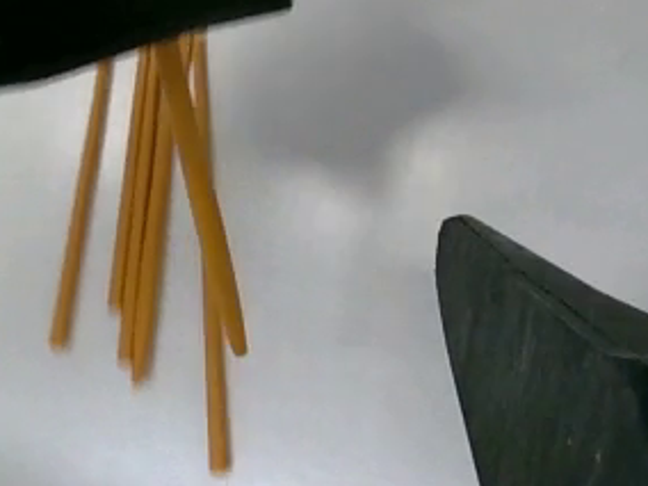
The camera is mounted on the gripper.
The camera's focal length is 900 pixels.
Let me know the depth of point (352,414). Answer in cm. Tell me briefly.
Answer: The range from the camera to point (352,414) is 37.2 cm.
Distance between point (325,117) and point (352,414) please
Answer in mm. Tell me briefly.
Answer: In the real scene, point (325,117) and point (352,414) are separated by 119 mm, point to point.
